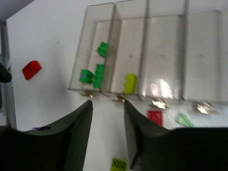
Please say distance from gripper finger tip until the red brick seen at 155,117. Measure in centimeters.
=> 17.0 cm.
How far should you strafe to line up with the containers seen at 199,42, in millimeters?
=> Right: 195 mm.
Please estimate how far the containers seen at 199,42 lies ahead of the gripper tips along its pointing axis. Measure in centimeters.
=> 19.0 cm.
